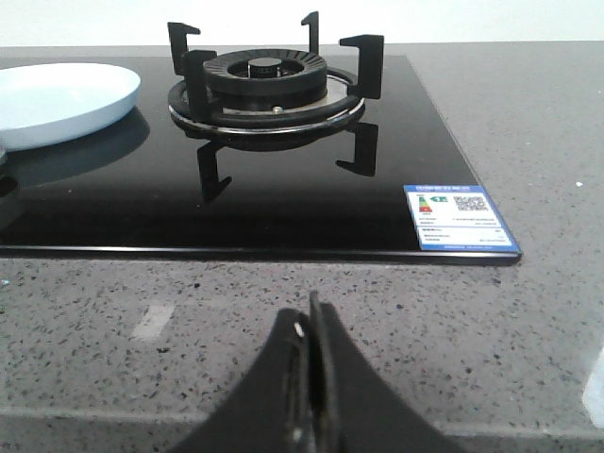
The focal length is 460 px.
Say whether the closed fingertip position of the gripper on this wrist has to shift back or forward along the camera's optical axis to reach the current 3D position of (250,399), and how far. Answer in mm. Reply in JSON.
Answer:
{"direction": "back", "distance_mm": 42}

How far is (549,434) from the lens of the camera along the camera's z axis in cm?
15.3

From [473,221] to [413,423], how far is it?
0.196 meters

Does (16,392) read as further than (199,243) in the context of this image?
No

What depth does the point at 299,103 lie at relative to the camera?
387 millimetres

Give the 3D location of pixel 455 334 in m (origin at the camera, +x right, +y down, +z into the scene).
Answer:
(0.064, 0.048, 0.191)

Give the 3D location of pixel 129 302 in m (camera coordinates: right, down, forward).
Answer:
(-0.076, 0.039, 0.209)

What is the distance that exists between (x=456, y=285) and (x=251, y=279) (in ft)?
0.314

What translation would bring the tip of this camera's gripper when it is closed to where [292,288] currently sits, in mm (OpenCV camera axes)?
(-6, 2, 99)

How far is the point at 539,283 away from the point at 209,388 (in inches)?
6.09

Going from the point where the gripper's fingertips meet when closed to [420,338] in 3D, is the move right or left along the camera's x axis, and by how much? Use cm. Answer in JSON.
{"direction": "right", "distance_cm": 4.6}

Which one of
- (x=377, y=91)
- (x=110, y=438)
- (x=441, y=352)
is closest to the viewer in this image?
(x=110, y=438)

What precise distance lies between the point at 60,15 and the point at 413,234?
0.661 m

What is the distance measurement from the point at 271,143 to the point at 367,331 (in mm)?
189

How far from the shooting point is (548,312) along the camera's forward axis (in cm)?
20.0

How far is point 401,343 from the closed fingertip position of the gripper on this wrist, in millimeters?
82

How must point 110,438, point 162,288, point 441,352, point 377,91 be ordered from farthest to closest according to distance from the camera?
point 377,91 → point 162,288 → point 441,352 → point 110,438

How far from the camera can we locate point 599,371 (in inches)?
6.85

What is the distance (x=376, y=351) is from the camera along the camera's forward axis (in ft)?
0.602

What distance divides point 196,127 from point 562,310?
27.9 cm

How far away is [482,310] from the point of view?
20.2 centimetres

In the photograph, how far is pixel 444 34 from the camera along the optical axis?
66.0 cm

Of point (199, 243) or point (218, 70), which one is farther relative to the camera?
point (218, 70)

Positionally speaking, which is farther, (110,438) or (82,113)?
(82,113)

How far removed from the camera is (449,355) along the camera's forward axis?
18.1cm

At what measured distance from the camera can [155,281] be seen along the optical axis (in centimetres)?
22.1

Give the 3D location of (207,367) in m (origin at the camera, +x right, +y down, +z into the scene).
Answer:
(-0.035, 0.058, 0.177)
